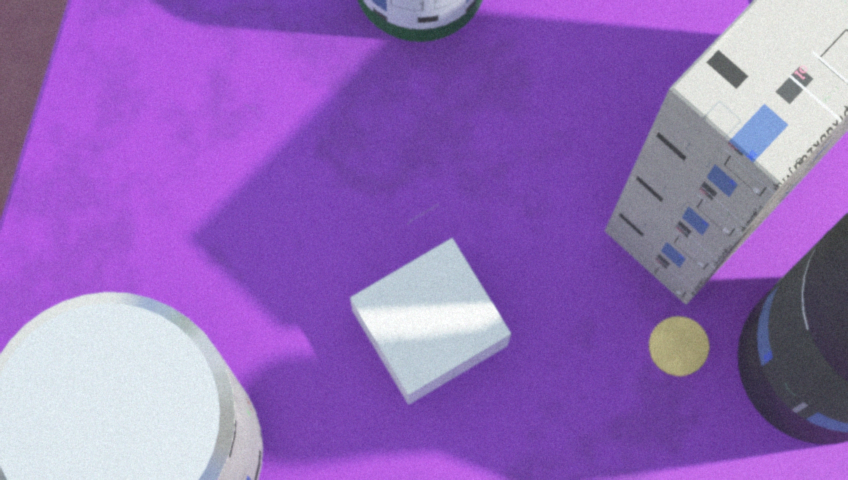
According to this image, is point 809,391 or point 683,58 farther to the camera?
point 683,58

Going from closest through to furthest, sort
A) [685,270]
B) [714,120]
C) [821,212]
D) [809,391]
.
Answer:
[714,120], [809,391], [685,270], [821,212]

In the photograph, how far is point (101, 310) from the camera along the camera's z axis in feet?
1.80

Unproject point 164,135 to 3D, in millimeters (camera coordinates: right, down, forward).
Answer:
(-93, -37, 675)

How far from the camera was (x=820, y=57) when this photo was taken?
1.633 feet

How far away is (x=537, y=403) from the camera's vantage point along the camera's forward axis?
2.151ft

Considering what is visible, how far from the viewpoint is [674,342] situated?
25.91 inches

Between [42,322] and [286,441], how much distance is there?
0.13 metres

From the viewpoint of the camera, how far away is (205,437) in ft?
1.78

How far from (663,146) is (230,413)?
0.15 metres

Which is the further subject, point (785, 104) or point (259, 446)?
point (259, 446)

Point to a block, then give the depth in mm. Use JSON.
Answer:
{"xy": [430, 321], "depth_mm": 635}

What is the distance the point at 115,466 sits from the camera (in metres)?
0.54

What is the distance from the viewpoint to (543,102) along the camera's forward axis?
2.226 feet

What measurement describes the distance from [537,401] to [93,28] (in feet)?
0.69

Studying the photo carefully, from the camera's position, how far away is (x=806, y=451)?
0.65 m

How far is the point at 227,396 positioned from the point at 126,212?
14.2 centimetres

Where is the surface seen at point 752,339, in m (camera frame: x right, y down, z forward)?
(0.110, 0.033, 0.630)
